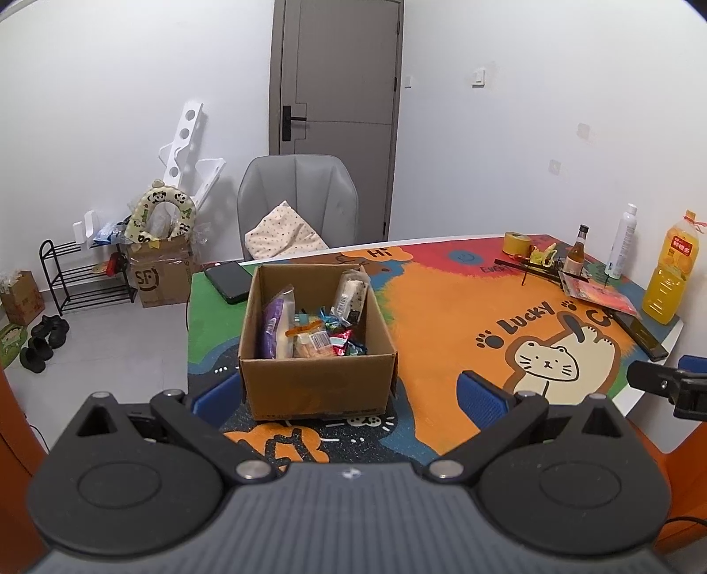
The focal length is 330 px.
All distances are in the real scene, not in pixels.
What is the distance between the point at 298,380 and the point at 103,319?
1.998 metres

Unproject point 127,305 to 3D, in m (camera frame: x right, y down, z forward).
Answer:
(-1.445, 0.069, 1.782)

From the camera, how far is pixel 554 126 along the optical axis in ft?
3.153

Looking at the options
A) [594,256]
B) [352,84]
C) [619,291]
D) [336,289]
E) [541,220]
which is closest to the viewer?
[336,289]

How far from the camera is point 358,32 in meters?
1.659

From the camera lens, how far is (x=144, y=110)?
1.455 metres

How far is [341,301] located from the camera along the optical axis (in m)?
0.428

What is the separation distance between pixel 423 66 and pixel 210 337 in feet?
6.535

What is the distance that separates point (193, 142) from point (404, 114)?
138.4 centimetres

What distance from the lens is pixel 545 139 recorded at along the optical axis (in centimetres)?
102.2

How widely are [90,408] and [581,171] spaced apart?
52.28 inches

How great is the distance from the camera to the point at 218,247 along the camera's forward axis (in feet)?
6.842

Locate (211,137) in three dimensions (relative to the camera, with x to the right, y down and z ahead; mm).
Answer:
(-843, -964, 1721)

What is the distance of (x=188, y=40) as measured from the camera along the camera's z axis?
133.8 centimetres

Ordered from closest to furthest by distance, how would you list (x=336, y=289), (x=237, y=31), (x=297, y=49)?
(x=336, y=289), (x=237, y=31), (x=297, y=49)

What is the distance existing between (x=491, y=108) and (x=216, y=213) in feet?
5.662

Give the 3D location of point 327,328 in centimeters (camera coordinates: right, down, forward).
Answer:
(-2.9, 4.4, 42.9)

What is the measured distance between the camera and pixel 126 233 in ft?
4.928

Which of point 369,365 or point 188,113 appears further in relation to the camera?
point 188,113

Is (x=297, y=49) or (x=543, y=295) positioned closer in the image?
(x=543, y=295)

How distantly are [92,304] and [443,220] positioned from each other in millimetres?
2363

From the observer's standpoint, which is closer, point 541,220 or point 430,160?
point 541,220

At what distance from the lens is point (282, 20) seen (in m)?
1.468
